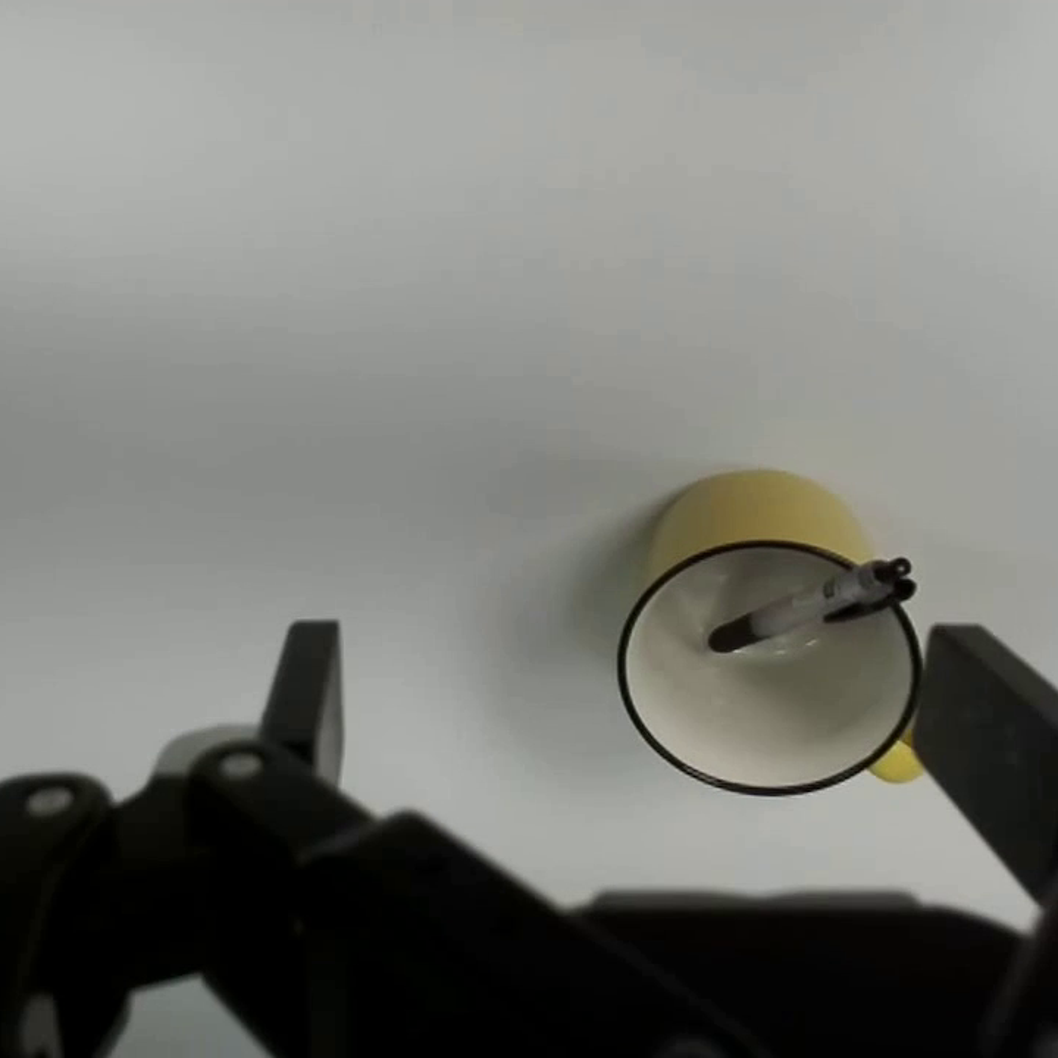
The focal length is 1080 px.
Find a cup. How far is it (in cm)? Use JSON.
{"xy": [778, 717], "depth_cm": 39.5}
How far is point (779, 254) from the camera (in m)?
0.38
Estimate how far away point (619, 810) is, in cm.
49.7
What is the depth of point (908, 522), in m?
0.41
